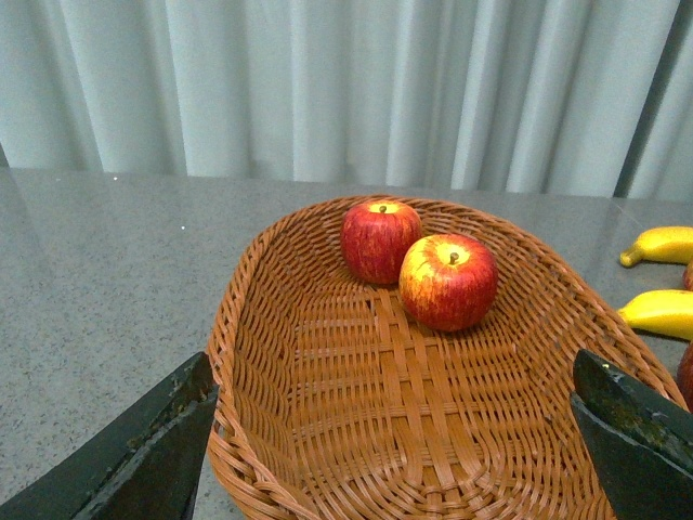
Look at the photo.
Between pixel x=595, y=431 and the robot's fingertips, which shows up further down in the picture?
In the picture, pixel x=595, y=431 appears further down.

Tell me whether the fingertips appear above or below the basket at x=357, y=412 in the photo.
In the photo, the fingertips are above the basket at x=357, y=412.

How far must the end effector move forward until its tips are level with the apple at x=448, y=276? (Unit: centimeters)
17.2 cm forward.

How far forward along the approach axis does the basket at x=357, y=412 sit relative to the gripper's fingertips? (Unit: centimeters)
About 10.5 cm, forward only.

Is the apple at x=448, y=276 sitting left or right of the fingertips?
The answer is right.

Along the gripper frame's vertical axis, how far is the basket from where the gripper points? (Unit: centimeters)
Move 13.8 cm down.

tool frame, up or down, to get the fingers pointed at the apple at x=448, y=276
Shift down.

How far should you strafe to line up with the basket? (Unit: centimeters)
0.2 cm left, more or less.

